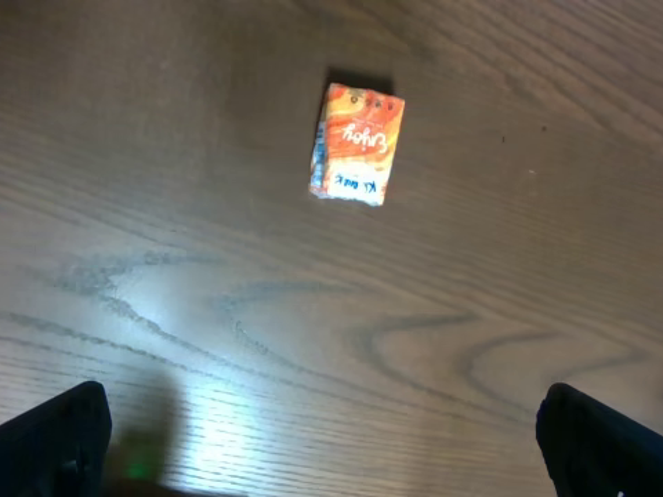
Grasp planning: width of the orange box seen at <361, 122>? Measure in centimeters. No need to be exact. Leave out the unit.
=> 5
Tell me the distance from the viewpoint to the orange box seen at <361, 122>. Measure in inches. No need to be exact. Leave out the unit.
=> 12
